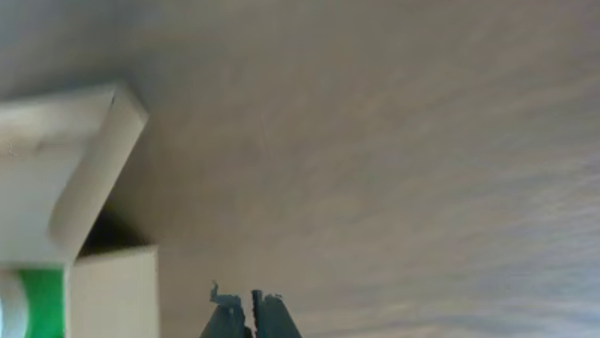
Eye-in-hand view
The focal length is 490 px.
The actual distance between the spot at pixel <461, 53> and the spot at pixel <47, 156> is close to 357 mm.
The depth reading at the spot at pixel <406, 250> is 340 mm.
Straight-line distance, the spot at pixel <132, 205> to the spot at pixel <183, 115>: 91 mm.
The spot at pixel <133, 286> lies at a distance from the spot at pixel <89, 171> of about 102 mm.
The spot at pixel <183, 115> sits 400 mm from the camera.
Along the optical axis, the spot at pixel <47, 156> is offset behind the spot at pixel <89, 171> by 97 mm.
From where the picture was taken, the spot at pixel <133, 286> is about 373 mm away.
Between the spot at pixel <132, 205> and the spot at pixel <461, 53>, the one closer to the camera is the spot at pixel <461, 53>.
